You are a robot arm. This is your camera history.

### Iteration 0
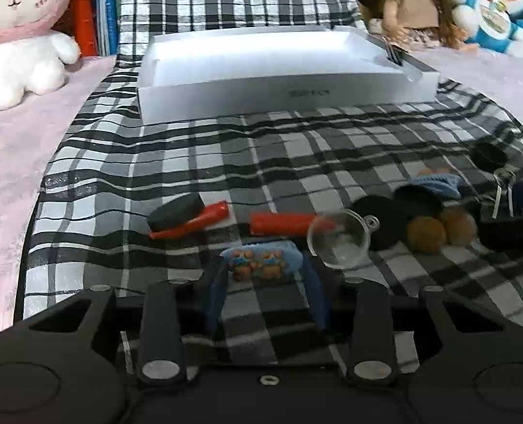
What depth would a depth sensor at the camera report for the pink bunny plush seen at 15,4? 31.3 cm.
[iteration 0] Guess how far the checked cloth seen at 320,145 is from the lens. 26.4 cm.
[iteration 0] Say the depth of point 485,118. 31.0 cm.

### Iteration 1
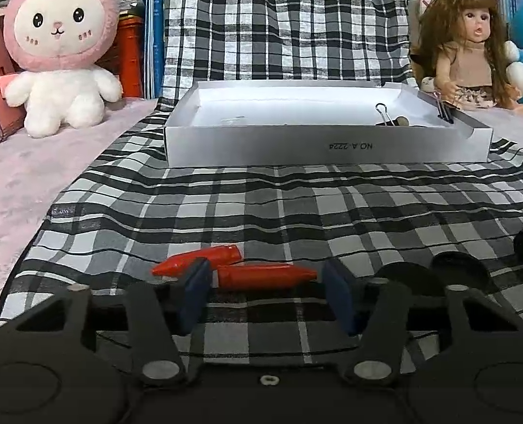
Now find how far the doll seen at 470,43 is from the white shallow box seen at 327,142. 41.1 cm.
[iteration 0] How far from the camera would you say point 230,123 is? 30.3 cm.
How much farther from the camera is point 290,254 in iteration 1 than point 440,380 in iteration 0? 13.8 cm.
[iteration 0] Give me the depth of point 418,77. 32.6 cm.
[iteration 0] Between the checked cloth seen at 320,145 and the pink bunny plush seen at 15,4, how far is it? 40.8 cm.
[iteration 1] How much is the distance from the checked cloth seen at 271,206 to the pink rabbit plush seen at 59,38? 36.4 cm.
